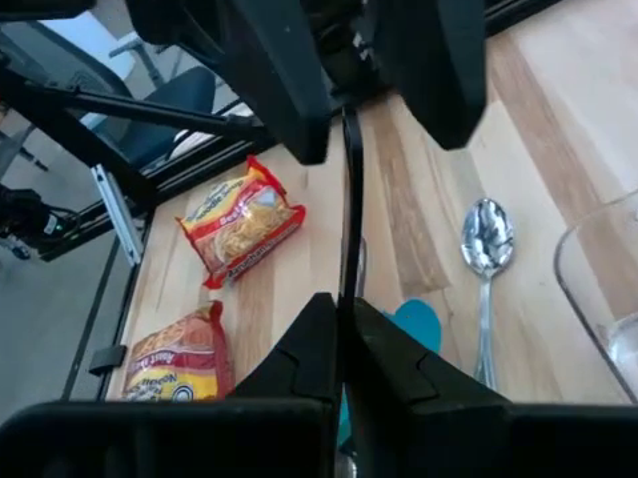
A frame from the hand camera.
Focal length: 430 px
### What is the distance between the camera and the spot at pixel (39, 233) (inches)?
Its depth is about 28.7 inches.

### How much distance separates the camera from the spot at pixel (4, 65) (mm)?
Looks like 484 millimetres.

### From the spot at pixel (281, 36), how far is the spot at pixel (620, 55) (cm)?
Roughly 43.5 centimetres.

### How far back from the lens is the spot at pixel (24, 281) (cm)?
Looks like 283.2 centimetres.

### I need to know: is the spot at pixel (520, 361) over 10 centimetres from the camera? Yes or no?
yes

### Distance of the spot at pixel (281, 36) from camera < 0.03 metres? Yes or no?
no

